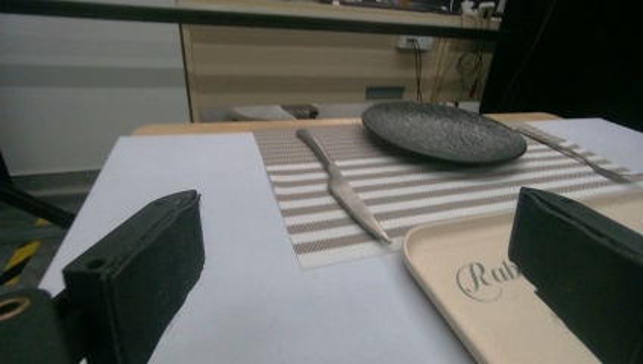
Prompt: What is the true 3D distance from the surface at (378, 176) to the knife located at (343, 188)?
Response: 5.2 cm

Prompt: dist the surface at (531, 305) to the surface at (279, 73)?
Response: 135.7 cm

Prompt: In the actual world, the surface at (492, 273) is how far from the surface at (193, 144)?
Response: 32.2 cm

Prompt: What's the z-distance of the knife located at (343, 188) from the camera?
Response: 31.0 cm

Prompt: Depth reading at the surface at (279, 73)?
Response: 141.1 cm

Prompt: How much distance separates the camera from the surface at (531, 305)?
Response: 20.5 cm

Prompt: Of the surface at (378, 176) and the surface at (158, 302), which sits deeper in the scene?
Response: the surface at (378, 176)

